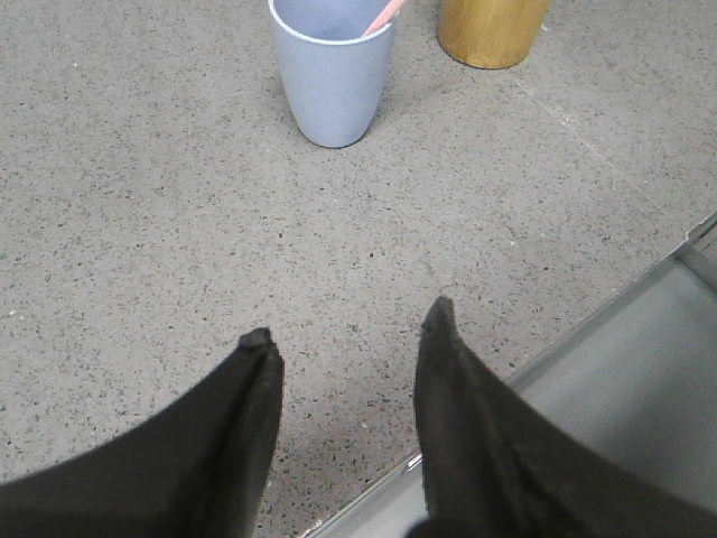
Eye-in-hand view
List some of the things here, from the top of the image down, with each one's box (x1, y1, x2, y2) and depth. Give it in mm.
1. light blue cup: [269, 0, 397, 148]; 330 mm
2. gold cylindrical container: [438, 0, 549, 68]; 427 mm

